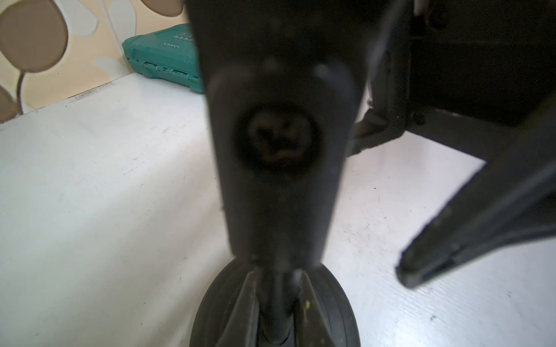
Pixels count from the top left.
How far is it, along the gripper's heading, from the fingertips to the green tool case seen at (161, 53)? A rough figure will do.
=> 0.34 meters
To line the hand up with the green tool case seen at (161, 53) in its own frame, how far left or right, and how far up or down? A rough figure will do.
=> left 0.21 meters, up 0.11 meters
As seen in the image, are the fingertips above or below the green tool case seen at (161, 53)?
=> below
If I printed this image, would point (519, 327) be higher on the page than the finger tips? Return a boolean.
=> false
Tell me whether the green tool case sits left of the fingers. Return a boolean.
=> true
